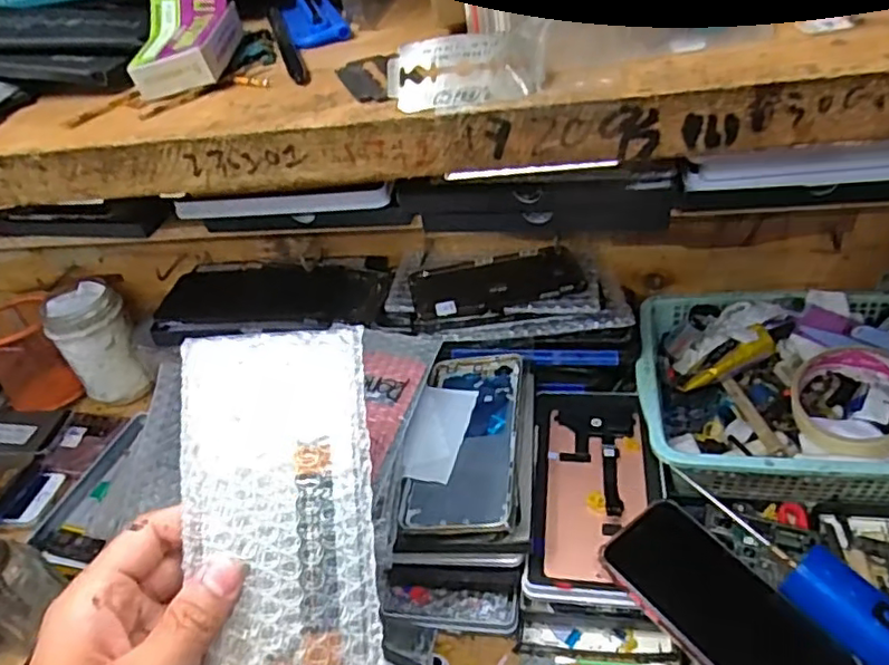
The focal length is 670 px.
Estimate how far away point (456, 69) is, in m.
0.179
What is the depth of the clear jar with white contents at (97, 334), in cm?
70.6
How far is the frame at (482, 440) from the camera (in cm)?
49.9
